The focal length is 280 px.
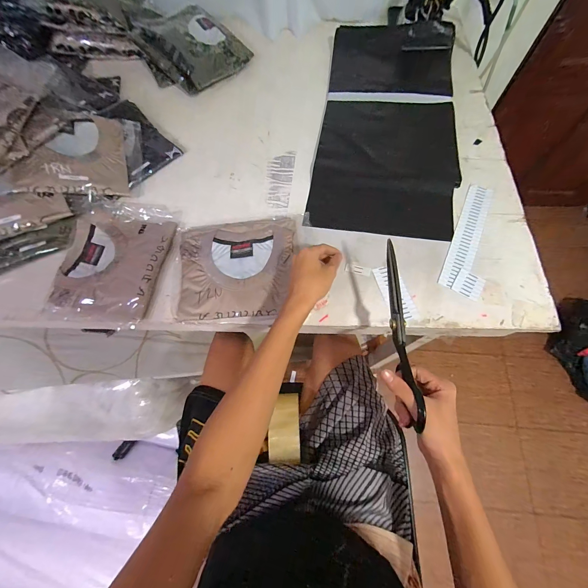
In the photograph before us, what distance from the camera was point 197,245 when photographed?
1.686 feet

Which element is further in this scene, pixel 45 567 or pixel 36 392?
pixel 45 567

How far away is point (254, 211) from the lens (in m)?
0.56

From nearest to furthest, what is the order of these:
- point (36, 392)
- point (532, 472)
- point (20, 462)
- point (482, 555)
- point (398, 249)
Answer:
point (482, 555) → point (398, 249) → point (36, 392) → point (20, 462) → point (532, 472)

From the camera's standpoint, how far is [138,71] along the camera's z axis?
0.72m

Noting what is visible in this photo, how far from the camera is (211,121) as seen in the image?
643 mm

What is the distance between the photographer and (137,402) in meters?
0.86

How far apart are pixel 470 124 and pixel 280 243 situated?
0.49 m

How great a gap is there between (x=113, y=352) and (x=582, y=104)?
6.181 feet

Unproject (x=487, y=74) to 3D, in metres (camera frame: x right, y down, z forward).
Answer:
(0.498, -0.567, 0.710)

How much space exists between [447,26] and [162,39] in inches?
26.15

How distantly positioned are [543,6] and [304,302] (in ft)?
3.51

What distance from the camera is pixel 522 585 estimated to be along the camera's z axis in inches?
40.07

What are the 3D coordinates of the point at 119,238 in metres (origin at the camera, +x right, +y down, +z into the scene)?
(-0.330, -0.104, 0.529)

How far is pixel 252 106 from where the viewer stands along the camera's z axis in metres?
0.66

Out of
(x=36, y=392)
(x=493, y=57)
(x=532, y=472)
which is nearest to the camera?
(x=493, y=57)

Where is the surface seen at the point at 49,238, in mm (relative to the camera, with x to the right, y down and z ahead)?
(-457, -105, 524)

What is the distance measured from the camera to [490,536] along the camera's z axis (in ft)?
0.96

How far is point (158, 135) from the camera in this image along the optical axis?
0.62 metres

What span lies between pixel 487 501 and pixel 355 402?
1.13 m

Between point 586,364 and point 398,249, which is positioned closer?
point 398,249

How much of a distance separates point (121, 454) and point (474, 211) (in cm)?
132.7

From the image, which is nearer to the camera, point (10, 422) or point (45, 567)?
point (10, 422)
